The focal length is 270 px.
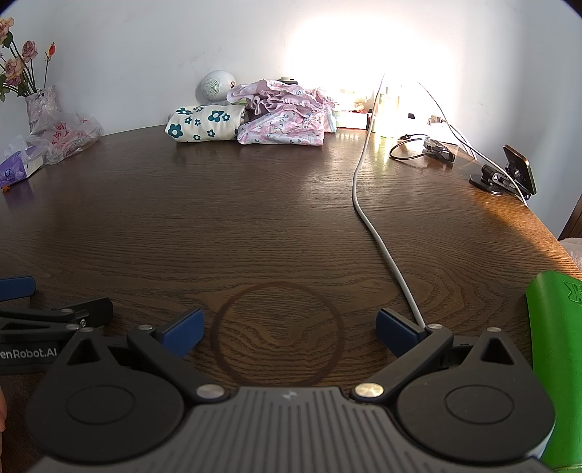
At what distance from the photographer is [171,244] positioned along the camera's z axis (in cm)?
22.5

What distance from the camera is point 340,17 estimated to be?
46.1 centimetres

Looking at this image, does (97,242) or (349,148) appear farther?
(349,148)

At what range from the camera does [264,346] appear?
152mm

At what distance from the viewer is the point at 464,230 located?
249 mm

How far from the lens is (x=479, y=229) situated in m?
0.253

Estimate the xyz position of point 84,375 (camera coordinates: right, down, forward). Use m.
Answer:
(-0.054, 0.032, 0.051)

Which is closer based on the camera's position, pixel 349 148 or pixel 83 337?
pixel 83 337

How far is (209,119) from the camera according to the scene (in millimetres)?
422

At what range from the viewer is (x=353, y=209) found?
0.887ft

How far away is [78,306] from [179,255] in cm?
10.5

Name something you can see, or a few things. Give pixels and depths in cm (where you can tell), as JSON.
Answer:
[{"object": "dark ring-shaped stain", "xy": [278, 333]}, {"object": "white cable", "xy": [357, 205]}, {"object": "adapter", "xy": [424, 147], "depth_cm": 46.1}, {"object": "black phone stand", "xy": [510, 170], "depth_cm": 32.9}]

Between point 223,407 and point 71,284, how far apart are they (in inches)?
8.67

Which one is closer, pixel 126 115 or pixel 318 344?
pixel 318 344

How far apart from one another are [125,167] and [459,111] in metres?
0.791

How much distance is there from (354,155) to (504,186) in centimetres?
25.4

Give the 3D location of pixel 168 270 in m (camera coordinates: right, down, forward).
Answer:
(-0.097, 0.015, 0.199)

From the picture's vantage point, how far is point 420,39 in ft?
1.525
